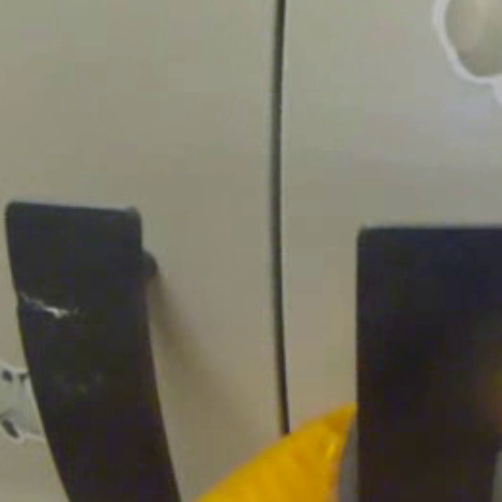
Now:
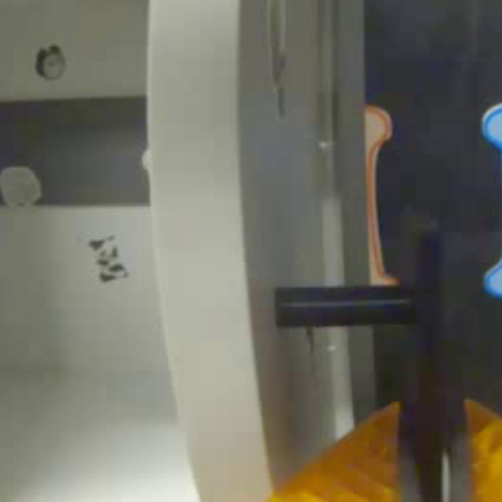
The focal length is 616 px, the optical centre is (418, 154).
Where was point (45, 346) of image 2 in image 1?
hidden
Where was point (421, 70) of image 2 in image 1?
out of view
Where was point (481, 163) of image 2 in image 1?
out of view
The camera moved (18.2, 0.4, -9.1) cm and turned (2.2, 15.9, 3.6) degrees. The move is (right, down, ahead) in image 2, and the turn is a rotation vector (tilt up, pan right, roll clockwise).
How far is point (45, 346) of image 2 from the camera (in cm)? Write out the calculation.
Match in image 1: hidden, so can't triangulate
Depth by eye ≈ 49.6 cm
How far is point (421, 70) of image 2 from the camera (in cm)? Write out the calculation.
Match in image 1: out of view, so can't triangulate
Depth by eye ≈ 73.4 cm
